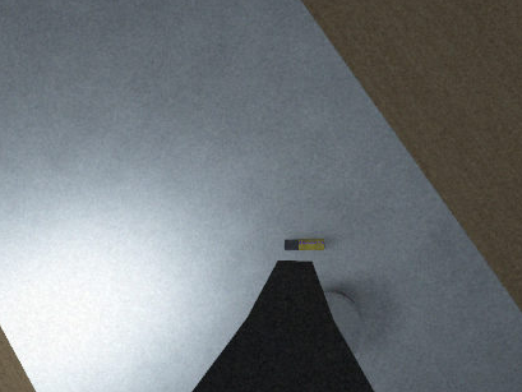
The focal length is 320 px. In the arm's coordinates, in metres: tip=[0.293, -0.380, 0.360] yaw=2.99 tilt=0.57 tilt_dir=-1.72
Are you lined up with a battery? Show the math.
Battery: at (304, 244)
Going straight down, the gripper lands at: (304, 243)
Gap right in the picture ≈ -0.001 m
Gap up in the picture ≈ -0.001 m
Picture right, in the arm's axes = (cos(yaw), sin(yaw)) = (cos(2.99), sin(2.99)) = (-0.989, 0.151)
Picture up, in the arm's axes = (-sin(yaw), cos(yaw)) = (-0.151, -0.989)
Move = gap right × picture right + gap up × picture up = -0.001 × (-0.989, 0.151) + (-0.001) × (-0.151, -0.989) = (0.001, 0.001) m
Target = tip + move = (0.293, -0.380) + (0.001, 0.001) = (0.294, -0.379) m
Distance to move = √(0.001² + 0.001²) = 0.001 m
Lined up (within 0.02 m)? 0.001 < 0.02, so yes
